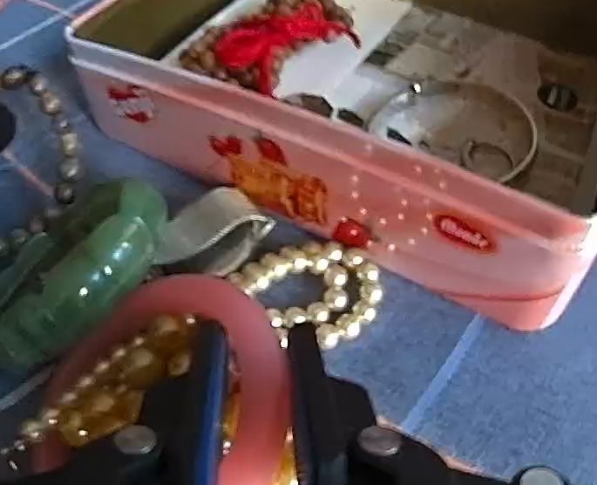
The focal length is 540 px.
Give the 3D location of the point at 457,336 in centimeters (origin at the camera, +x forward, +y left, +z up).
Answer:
(14.8, -4.6, -2.7)

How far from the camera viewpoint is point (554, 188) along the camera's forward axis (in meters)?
0.176

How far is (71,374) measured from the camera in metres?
0.121

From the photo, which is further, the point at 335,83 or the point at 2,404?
the point at 335,83

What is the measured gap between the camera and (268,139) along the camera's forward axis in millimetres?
151

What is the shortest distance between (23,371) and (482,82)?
0.207 m

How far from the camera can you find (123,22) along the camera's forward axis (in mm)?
208

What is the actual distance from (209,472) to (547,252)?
0.299ft

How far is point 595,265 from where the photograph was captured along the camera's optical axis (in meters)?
0.158

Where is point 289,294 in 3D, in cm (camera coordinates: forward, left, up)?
(15.9, 0.3, -1.5)

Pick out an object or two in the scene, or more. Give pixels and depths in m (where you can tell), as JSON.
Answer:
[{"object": "green bangle", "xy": [64, 290]}, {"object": "pink bangle", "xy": [178, 309]}, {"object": "thin metal bangle", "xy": [482, 123]}, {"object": "grey strap", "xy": [217, 225], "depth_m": 0.159}]

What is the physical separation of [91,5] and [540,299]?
284mm

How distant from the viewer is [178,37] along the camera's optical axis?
24.1cm

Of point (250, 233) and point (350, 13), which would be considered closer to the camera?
point (250, 233)

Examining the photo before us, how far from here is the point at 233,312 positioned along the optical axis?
120 mm

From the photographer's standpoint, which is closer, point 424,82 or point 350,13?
point 424,82

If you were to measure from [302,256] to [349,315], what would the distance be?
0.079ft

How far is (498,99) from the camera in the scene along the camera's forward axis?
20.1 cm
